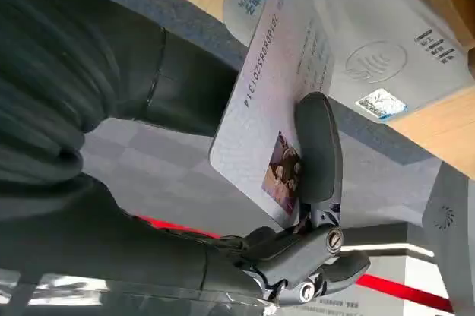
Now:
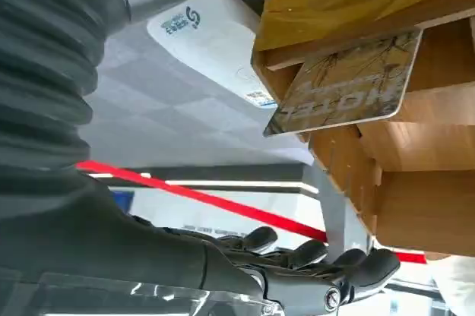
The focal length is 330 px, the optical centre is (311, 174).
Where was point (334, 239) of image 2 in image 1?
[463, 308]
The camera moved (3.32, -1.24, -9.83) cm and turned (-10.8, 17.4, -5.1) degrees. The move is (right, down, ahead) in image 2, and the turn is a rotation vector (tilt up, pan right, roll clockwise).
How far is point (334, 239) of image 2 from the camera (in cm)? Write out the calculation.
Match in image 1: (463, 308)
Lens distortion: small
Corrected for the turn = (463, 308) rotated by (10.8, -17.4, 5.1) degrees = (340, 239)
Shift in x = 340 − 334 = 6 px, too small to triangulate
Depth ≈ 135.6 cm
